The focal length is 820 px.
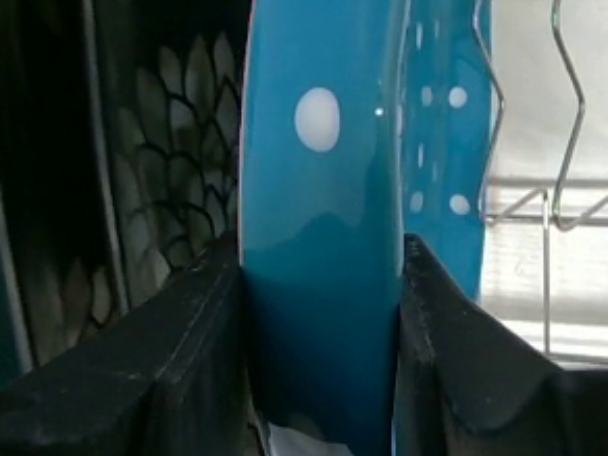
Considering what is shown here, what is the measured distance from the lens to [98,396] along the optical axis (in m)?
0.077

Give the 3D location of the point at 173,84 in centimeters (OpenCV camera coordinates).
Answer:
(-3.3, -3.7, 20.8)

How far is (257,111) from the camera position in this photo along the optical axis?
0.360 feet

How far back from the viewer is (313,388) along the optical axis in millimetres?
116

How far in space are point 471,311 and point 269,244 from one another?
2.9 cm

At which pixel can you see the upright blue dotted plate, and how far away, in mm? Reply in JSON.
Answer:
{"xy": [359, 21], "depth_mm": 103}

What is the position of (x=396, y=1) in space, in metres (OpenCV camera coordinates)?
(0.012, -0.029, 0.102)

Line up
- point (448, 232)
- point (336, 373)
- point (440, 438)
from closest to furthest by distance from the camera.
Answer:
point (440, 438) < point (336, 373) < point (448, 232)

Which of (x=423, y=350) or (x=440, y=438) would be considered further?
(x=423, y=350)

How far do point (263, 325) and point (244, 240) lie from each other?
0.041ft

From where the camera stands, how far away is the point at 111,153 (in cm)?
17.7

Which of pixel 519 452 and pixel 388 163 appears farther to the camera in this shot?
pixel 388 163

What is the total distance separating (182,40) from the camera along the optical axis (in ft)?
0.683

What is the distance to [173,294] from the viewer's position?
0.366ft

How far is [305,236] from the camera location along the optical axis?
0.362 feet

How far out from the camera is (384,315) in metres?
0.111
